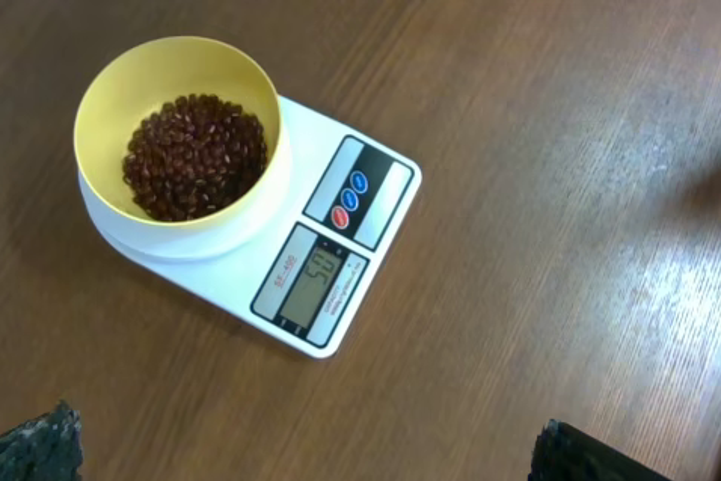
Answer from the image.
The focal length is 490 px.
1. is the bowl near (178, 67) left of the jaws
yes
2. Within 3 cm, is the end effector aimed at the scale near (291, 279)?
no
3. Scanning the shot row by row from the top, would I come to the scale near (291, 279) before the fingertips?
yes
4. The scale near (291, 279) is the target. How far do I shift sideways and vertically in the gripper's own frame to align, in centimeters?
1.5 cm left, 7.4 cm down
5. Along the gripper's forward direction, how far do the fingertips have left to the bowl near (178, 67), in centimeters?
26.3 cm
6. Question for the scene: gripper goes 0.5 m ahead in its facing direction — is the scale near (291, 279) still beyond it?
no
